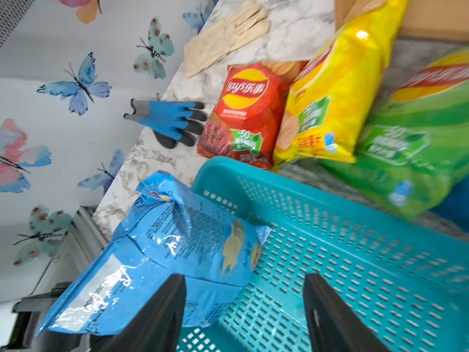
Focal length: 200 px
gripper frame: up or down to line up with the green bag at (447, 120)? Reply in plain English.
In the gripper's own frame, the vertical direction toward the green bag at (447, 120) is up.
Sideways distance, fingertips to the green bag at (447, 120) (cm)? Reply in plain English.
Seen from the wrist camera, the green bag at (447, 120) is offset from the fingertips by 17.6 centimeters right.
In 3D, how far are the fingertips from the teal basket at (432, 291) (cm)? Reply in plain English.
The Euclidean distance from the gripper fingertips to the teal basket at (432, 291) is 25.5 centimeters.
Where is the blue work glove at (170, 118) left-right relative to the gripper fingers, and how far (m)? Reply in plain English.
The left/right gap between the gripper fingers and the blue work glove at (170, 118) measures 0.168 meters left.
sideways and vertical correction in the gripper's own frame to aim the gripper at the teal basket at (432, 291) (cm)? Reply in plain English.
To center the teal basket at (432, 291) on the tool axis, the gripper moves 21.2 centimeters right and 11.7 centimeters down.
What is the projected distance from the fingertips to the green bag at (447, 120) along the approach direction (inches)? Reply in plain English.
Measured along the approach axis, the fingertips are short of the green bag at (447, 120) by 4.2 inches.
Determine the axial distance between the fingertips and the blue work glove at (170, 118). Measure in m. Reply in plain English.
The forward distance from the fingertips along the tool axis to the blue work glove at (170, 118) is 0.413 meters.
